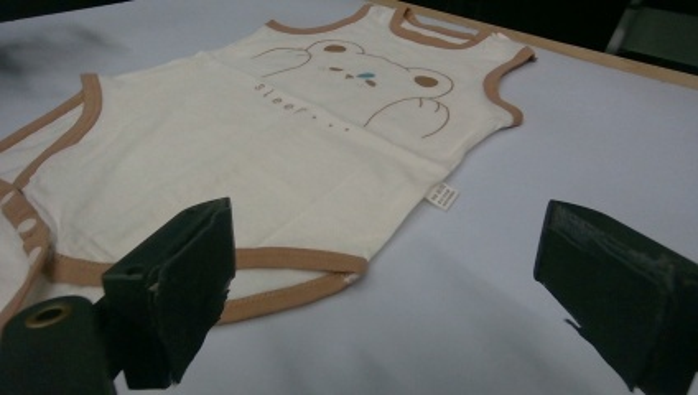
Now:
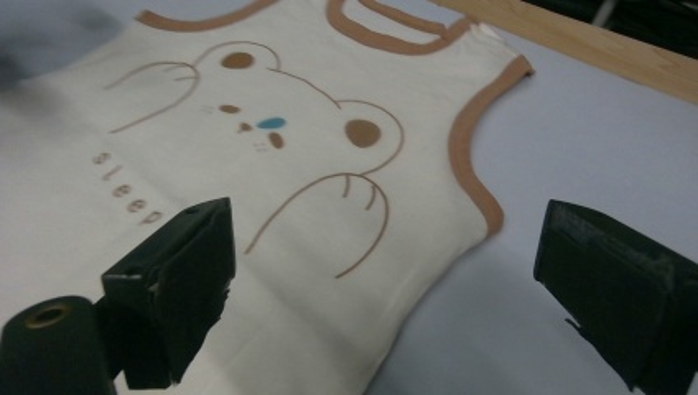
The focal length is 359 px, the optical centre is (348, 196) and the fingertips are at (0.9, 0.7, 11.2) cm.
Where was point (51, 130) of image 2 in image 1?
[224, 75]
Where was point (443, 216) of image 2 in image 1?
[484, 115]
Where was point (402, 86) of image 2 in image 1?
[448, 62]
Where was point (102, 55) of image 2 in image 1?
[245, 43]
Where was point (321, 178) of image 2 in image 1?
[404, 99]
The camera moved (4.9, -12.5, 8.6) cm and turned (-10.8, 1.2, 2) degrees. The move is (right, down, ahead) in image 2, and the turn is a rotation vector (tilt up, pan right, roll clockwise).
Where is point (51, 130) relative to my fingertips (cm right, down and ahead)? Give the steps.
In image 1: (224, 75)
Lens distortion: small
With the camera's turn undone = (224, 75) rotated by (10.8, -1.2, -2) degrees = (198, -3)
Disparity in x = 198 - 51 = 147 px
Pixels from centre = 198 - 348 = -150 px
Depth = (focal length · move right - pixels from centre · move ahead) / disparity = (359 · 4.9 - (-150) · 8.6) / 147 = (1759.1 - (-1290)) / 147 = 3049.1 / 147 = 20.7 cm
Right of the camera ≈ -17.3 cm
Down from the camera ≈ -3.9 cm
From the fingertips = (right, down, depth) - fingertips = (-17.3, -3.9, 20.7) - (0.9, 0.7, 11.2) = (-18.2, -4.6, 9.5) cm
Would the fingertips close on that exact spot? no
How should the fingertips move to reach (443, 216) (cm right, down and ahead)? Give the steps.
In image 1: (484, 115)
Lens distortion: small
With the camera's turn undone = (484, 115) rotated by (10.8, -1.2, -2) degrees = (480, 36)
Disparity in y = 36 - 216 = -180 px
Pixels from centre = 36 - 196 = -160 px
Depth = (focal length · move down - pixels from centre · move ahead) / disparity = (359 · (-12.5) - (-160) · 8.6) / (-180) = (-4487.5 - (-1376)) / (-180) = -3111.5 / (-180) = 17.3 cm
Right of the camera = (x - centre x) · depth / focal length = (443 - 348) · 17.3 / 359 = 4.6 cm
Down from the camera = (y - centre y) · depth / focal length = (216 - 196) · 17.3 / 359 = 1.0 cm
From the fingertips = (right, down, depth) - fingertips = (4.6, 1.0, 17.3) - (0.9, 0.7, 11.2) = (3.7, 0.3, 6.1) cm
Would the fingertips close on that exact spot? no
